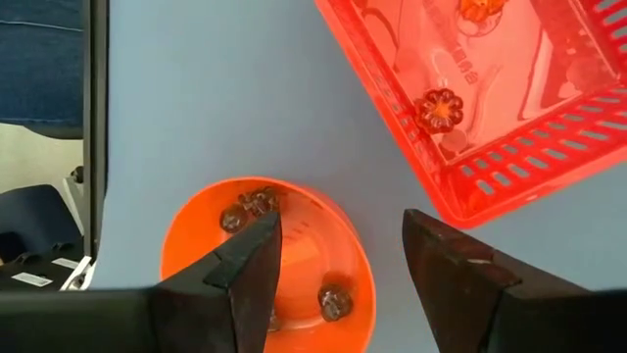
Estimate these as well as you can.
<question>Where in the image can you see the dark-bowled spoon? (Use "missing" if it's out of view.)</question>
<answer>missing</answer>
<question>What's the depth of the red tray located at (509, 109) in this frame? In centimeters, please. (Use "missing" if it's out of view.)</question>
<answer>16.0 centimeters</answer>
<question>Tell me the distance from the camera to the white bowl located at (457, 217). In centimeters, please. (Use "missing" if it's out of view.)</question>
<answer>missing</answer>
<question>Find an orange bowl and give the pixel. (Use "missing" if it's out of view.)</question>
<answer>(306, 257)</answer>
<question>please estimate depth for the spot at (391, 122)
In centimeters, please.</question>
<answer>12.4 centimeters</answer>
